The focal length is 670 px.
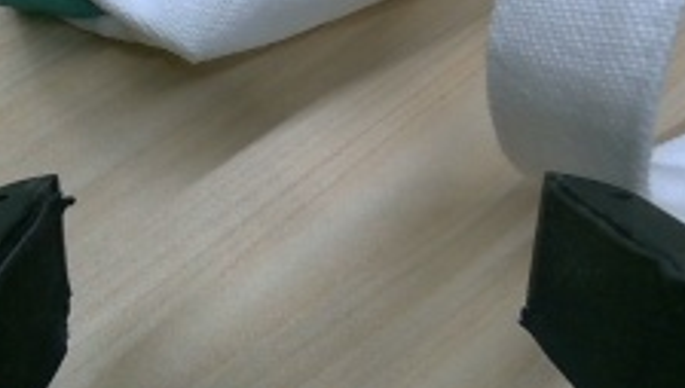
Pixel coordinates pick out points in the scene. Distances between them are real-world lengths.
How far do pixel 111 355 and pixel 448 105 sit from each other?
0.09 meters

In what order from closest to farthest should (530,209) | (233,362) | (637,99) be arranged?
(637,99)
(233,362)
(530,209)

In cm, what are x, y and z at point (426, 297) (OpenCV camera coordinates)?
(1.6, 2.1, 13.9)

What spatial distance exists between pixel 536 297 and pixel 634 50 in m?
0.04

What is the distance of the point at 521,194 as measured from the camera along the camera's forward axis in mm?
152

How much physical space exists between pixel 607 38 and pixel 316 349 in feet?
0.24

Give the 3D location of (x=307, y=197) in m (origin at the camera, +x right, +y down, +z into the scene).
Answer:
(-0.008, 0.001, 0.143)

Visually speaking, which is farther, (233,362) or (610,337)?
(233,362)

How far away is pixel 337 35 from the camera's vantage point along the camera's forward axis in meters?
0.16

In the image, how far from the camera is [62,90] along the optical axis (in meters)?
0.14

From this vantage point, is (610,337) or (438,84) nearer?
(610,337)

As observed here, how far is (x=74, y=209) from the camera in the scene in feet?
0.43

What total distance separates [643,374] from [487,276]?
0.06m

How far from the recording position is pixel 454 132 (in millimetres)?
156

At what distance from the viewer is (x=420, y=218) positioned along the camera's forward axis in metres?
0.14

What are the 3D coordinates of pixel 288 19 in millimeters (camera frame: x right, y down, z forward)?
(-11, -35, 133)

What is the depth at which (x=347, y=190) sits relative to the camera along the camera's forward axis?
0.14 meters

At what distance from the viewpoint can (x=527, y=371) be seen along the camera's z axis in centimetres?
13.6

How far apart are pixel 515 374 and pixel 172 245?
7.2 centimetres

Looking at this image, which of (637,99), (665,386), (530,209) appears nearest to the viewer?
(665,386)

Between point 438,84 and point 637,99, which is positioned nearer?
point 637,99

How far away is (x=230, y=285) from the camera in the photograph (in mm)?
132

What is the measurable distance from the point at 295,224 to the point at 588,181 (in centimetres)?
6.2
